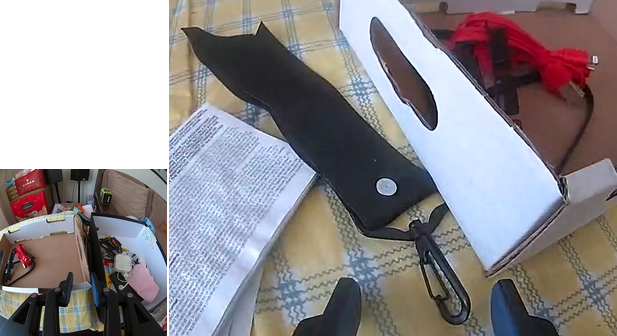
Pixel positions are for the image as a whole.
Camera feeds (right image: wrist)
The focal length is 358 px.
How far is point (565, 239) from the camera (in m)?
0.16
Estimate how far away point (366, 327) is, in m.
0.12
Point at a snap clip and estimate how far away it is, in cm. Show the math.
Location: (430, 256)
Edge pixels: (409, 226), (445, 320)
Size in pixels = √((445 - 409)² + (320 - 226)²) = 101 px
Real size ≈ 4.0 cm
Distance = focal length · real size / size in pixels = 358 · 4.0 / 101 = 14.2 cm
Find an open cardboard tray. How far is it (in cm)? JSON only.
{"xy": [501, 195], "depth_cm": 11.1}
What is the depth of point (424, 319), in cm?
12.7
